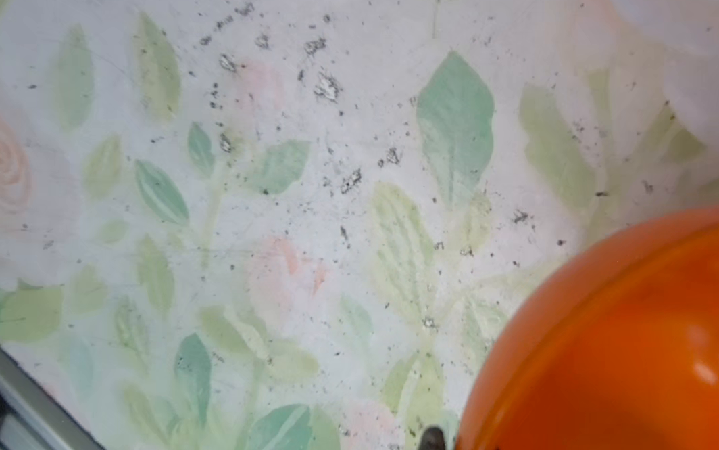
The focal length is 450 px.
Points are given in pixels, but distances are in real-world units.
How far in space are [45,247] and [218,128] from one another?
0.435ft

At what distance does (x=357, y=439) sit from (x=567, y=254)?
0.421ft

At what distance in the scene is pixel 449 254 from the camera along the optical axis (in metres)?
0.180

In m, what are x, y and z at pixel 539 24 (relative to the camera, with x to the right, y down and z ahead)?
(0.063, -0.065, 0.145)

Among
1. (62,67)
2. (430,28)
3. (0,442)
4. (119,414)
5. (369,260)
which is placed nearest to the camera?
(430,28)

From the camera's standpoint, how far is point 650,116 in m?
0.135

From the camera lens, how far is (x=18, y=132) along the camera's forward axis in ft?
0.895

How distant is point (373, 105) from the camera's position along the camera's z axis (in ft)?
0.592

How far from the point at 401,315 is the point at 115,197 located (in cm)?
15.4

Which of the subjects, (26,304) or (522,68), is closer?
(522,68)

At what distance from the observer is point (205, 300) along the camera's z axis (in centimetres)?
24.3

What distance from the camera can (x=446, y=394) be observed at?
0.640 ft

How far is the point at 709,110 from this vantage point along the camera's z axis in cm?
12.6

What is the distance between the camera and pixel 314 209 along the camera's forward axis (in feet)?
0.668

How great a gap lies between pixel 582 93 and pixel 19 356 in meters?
0.338

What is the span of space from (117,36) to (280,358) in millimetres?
157

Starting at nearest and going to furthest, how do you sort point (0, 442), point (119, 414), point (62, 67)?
1. point (62, 67)
2. point (119, 414)
3. point (0, 442)

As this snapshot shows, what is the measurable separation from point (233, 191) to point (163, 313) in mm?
77

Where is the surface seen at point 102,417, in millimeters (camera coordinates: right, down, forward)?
(-138, 99, 298)

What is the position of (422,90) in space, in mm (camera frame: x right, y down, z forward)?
(25, -48, 169)

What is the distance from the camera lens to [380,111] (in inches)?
7.06

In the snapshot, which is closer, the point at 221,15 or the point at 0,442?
the point at 221,15

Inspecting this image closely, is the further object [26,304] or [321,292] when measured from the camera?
[26,304]
